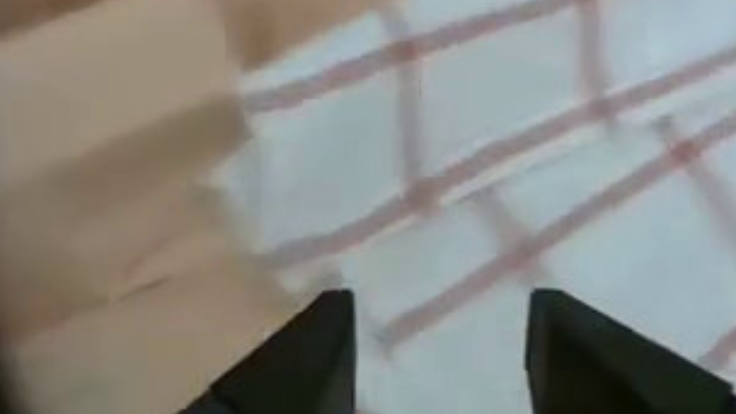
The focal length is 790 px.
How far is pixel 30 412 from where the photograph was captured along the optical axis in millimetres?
218

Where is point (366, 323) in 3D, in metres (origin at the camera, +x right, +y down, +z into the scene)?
(-0.001, 0.034, 0.230)

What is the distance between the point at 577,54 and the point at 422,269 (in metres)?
0.09

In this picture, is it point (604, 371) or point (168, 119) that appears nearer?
point (604, 371)

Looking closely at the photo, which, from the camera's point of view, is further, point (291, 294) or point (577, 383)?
point (291, 294)

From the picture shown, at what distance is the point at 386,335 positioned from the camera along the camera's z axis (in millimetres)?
229

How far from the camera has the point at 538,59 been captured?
252 millimetres

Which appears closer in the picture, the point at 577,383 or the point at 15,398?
the point at 577,383

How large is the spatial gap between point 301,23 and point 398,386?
116mm

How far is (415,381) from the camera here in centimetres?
22.7

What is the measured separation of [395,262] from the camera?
9.21 inches

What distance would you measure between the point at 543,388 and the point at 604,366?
0.057ft

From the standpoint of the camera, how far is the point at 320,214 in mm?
236

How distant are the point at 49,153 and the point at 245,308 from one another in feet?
0.25

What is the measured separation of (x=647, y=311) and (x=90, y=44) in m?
0.19

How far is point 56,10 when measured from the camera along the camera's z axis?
24.5 centimetres

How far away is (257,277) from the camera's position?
23.0 centimetres

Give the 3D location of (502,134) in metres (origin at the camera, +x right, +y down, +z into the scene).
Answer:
(0.042, -0.023, 0.245)

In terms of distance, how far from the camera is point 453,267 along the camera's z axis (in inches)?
9.25

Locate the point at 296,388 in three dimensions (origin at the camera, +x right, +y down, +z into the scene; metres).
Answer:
(-0.007, 0.017, 0.074)

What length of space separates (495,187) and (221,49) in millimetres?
96
